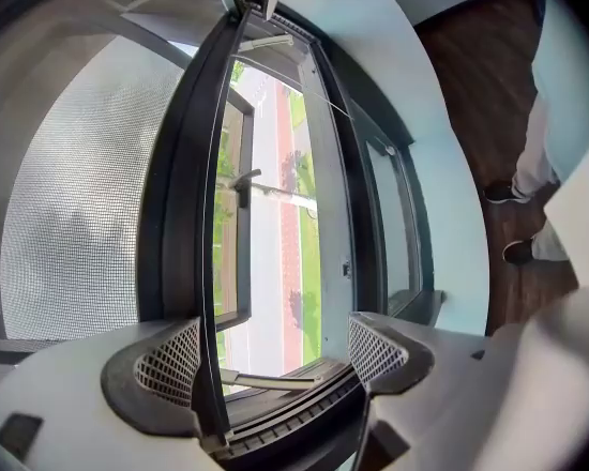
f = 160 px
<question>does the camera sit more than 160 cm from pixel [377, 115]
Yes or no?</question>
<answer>No.</answer>
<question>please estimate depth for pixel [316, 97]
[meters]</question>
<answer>I'd say 0.291 m.</answer>
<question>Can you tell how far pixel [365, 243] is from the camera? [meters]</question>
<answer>Looks like 0.221 m.</answer>
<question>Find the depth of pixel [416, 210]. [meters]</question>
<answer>Approximately 0.828 m.</answer>
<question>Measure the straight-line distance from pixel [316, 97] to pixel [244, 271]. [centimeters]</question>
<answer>I'd say 47.5 cm.</answer>
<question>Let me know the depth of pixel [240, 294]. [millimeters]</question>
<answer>Pixel [240, 294] sits about 440 mm away.</answer>
